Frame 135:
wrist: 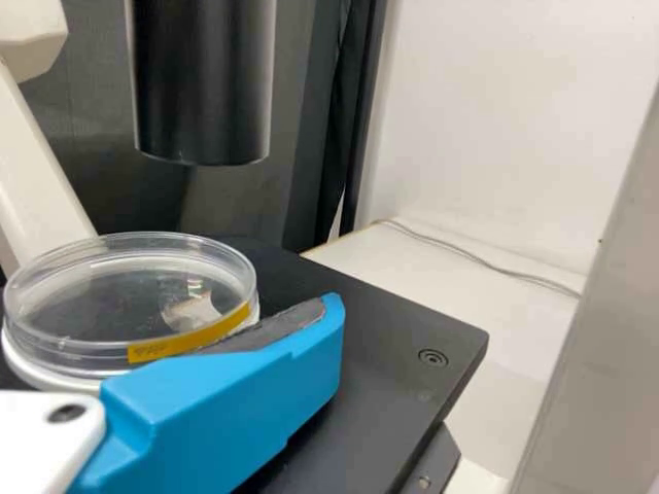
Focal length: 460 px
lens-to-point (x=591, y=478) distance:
0.100 metres
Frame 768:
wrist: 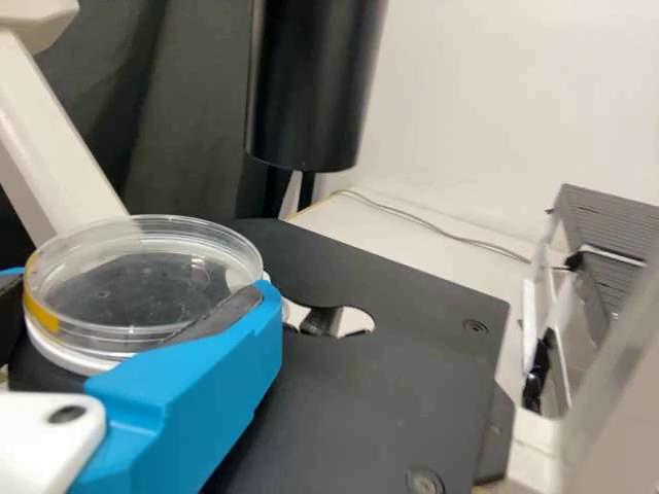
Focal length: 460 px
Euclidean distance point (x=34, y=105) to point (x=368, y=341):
0.211 metres
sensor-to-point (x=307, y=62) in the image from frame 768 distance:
0.159 metres
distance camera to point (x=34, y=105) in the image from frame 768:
0.245 metres
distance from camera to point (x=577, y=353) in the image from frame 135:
0.091 metres
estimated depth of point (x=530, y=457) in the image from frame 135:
0.107 metres
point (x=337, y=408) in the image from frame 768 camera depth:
0.176 metres
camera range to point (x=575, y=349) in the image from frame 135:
0.090 metres
